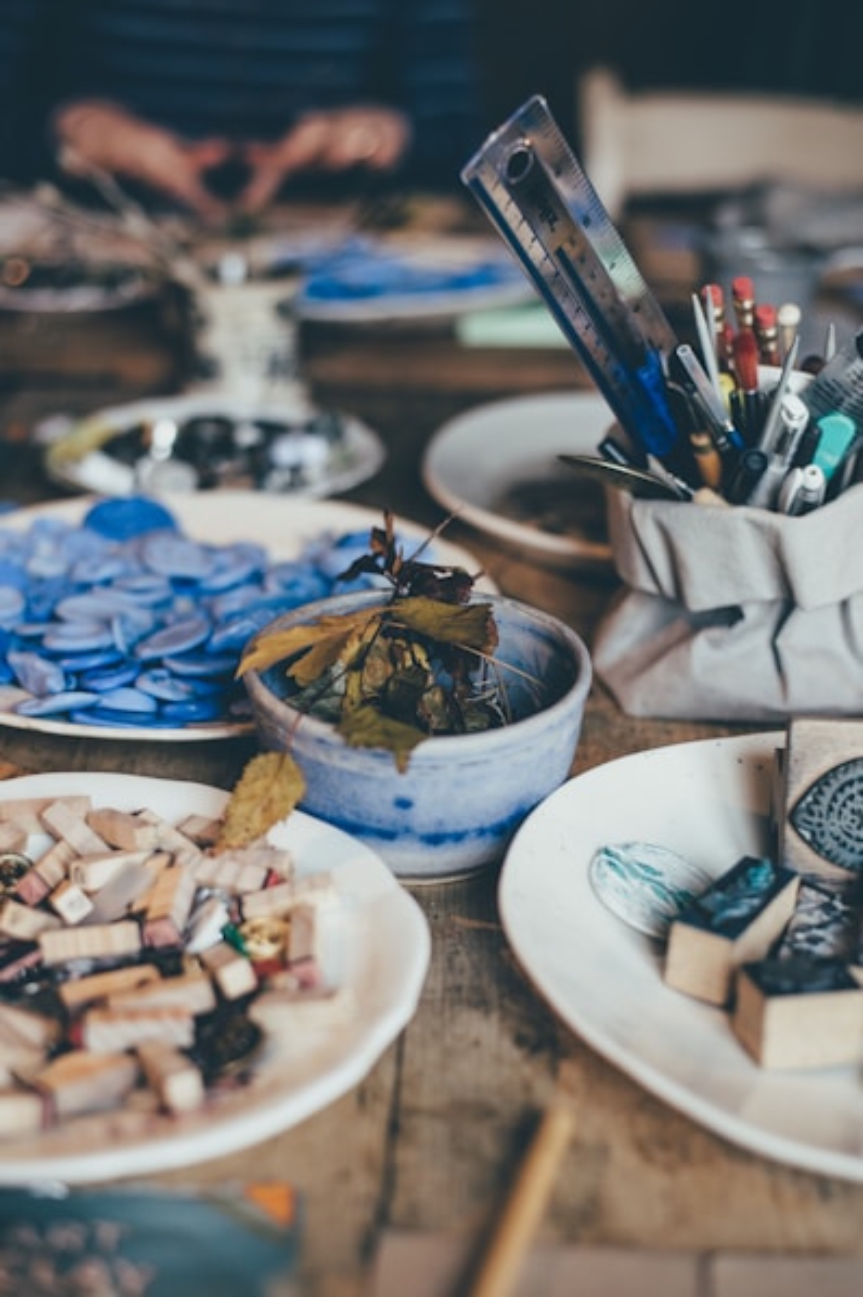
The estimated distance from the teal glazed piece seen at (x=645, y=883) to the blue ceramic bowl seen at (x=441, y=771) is 9.5 cm.
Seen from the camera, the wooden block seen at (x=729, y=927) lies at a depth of 77.4 cm.
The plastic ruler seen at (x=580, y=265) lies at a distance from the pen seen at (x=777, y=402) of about 10.9 cm.
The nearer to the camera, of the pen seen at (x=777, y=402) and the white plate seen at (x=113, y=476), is the pen.
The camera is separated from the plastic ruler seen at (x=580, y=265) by 92.4 cm.
